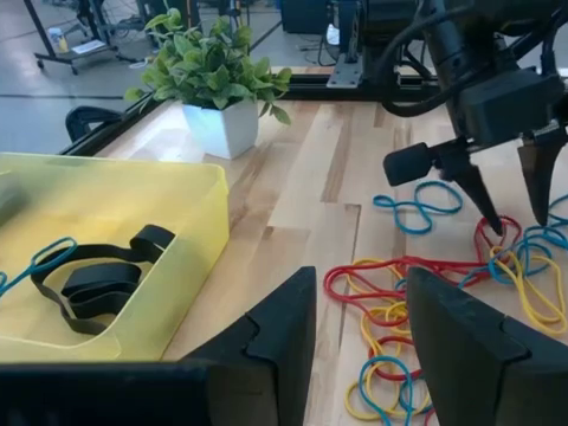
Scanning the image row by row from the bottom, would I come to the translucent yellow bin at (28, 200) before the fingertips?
no
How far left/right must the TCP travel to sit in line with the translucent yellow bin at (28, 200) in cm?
31.9 left
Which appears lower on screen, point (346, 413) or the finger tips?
point (346, 413)
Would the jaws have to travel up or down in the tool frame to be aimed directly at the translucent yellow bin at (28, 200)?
down
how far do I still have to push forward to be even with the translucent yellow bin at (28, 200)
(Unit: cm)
27.5
